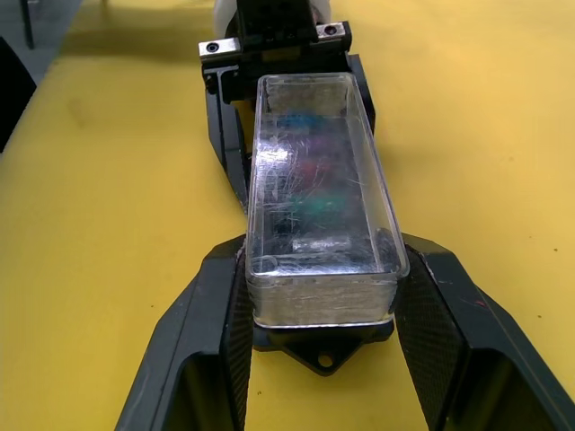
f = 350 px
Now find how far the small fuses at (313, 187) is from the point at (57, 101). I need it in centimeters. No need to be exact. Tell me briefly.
About 19 cm apart.
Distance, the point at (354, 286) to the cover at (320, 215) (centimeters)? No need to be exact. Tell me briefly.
Roughly 2 cm in a straight line.
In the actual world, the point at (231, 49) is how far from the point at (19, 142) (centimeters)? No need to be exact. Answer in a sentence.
I'd say 13 cm.
